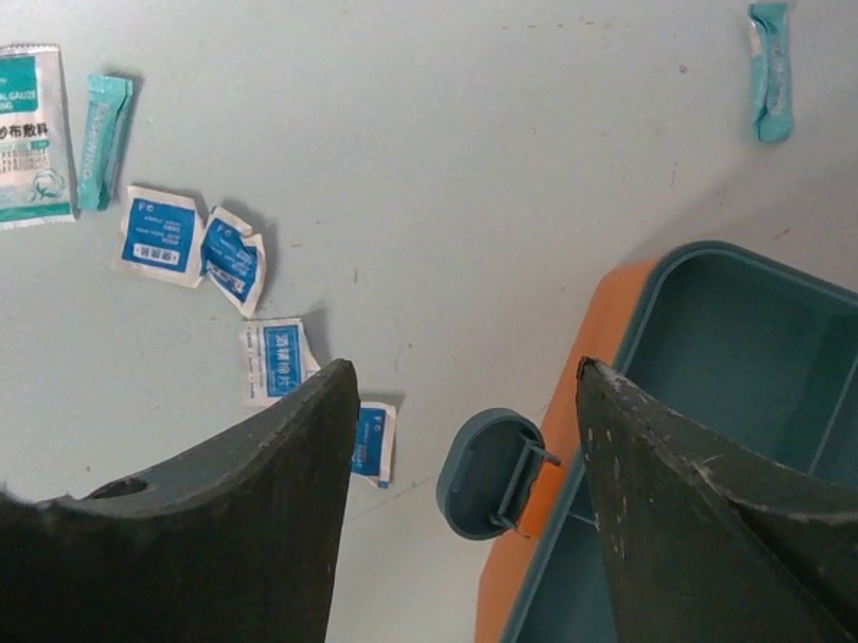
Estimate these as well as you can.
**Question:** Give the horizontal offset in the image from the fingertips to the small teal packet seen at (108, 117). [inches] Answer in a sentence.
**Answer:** With respect to the gripper tips, the lateral displacement of the small teal packet seen at (108, 117) is 7.9 in left.

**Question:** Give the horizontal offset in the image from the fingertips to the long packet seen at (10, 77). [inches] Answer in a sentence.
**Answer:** With respect to the gripper tips, the lateral displacement of the long packet seen at (10, 77) is 10.2 in left.

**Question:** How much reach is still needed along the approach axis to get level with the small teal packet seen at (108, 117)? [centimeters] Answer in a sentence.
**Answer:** The forward distance from the fingertips along the gripper's axis to the small teal packet seen at (108, 117) is 21.6 cm.

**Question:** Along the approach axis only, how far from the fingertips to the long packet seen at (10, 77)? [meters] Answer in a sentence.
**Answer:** The fingertips would come level with the long packet seen at (10, 77) after a forward move of 0.237 m.

